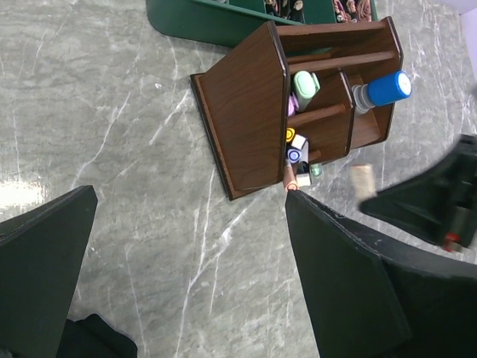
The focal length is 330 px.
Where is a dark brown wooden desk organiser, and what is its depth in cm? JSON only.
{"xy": [241, 94], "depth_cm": 31.5}
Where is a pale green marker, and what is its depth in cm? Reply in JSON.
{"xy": [305, 81], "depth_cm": 27.2}
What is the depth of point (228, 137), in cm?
34.8
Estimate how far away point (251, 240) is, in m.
0.383
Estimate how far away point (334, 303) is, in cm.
9.4
